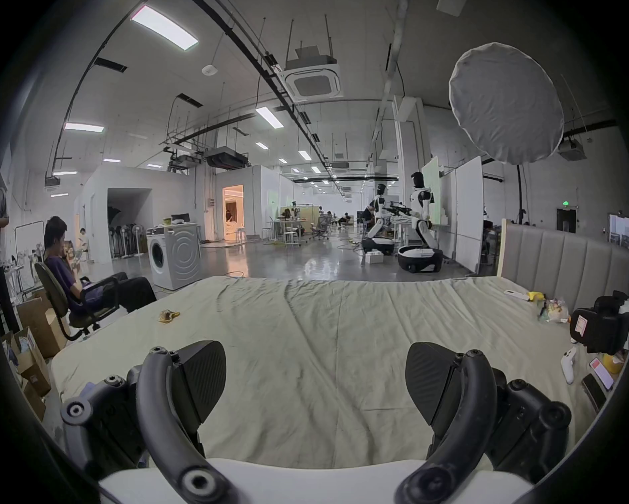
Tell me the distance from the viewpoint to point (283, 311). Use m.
0.69 metres.
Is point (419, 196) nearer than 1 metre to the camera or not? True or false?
False.
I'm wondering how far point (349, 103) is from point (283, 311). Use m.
7.00 metres.
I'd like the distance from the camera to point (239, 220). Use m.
7.01 metres.
